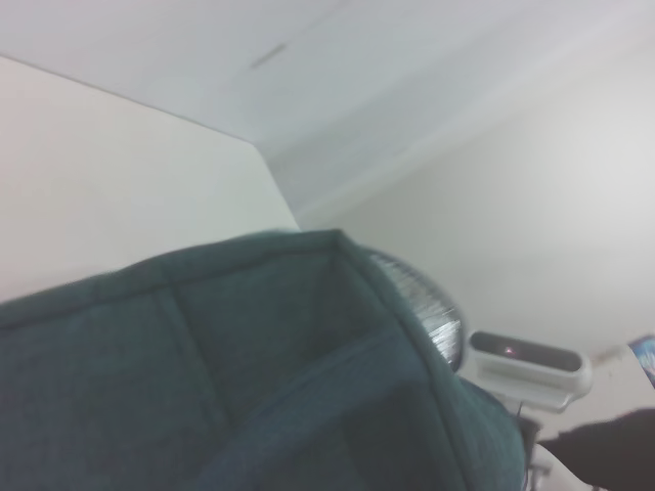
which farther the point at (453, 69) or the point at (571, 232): the point at (571, 232)
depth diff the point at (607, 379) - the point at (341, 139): 0.5 metres
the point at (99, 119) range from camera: 0.6 metres
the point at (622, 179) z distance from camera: 1.5 metres
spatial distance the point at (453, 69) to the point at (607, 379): 1.0 metres
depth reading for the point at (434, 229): 1.6 metres
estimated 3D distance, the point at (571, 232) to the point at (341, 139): 0.7 metres
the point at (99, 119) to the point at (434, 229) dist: 1.1 metres
